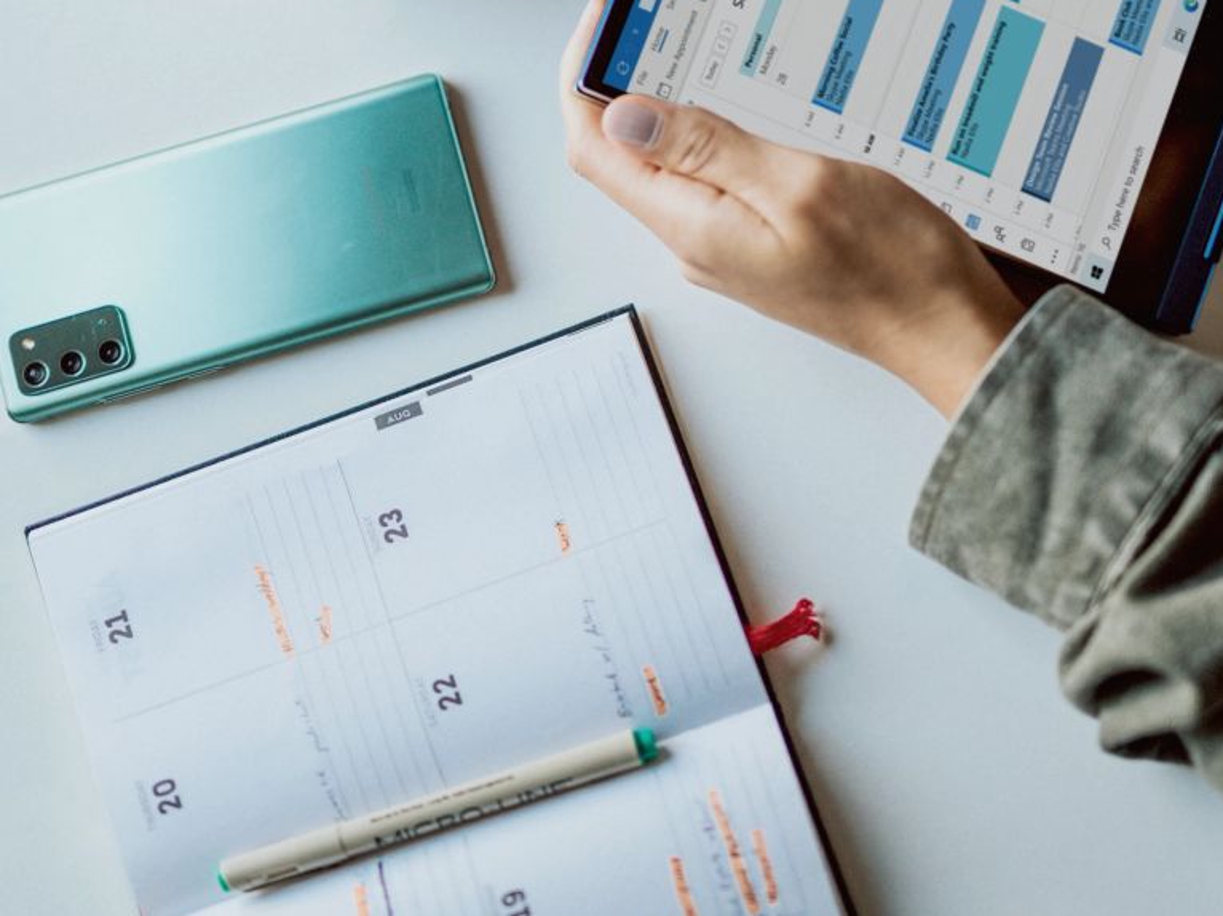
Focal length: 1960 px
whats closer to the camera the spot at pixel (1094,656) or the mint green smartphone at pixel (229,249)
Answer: the spot at pixel (1094,656)
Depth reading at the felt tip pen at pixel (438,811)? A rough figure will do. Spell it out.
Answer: sixty centimetres
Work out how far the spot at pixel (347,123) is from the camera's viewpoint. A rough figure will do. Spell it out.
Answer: sixty-two centimetres
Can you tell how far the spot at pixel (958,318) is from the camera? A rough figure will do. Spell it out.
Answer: fifty-seven centimetres
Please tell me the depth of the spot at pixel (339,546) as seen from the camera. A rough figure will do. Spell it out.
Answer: sixty-one centimetres
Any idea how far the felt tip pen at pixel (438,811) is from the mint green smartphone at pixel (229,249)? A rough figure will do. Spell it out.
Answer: nineteen centimetres
